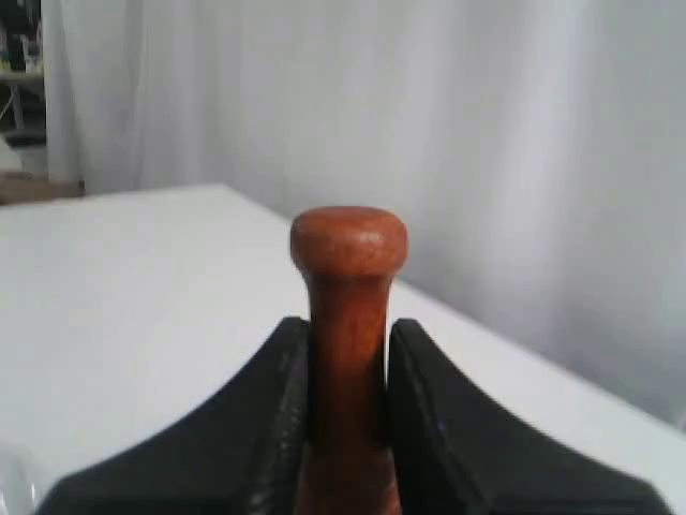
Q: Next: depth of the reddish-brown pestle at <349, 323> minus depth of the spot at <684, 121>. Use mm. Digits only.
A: -349
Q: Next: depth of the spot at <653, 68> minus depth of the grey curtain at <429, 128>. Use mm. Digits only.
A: -198
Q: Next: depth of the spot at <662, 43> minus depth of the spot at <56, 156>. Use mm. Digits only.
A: -1984
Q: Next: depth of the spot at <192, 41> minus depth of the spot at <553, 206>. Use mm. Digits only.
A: 578
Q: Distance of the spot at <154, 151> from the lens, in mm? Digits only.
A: 1441
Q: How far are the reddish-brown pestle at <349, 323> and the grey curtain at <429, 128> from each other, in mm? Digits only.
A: 587
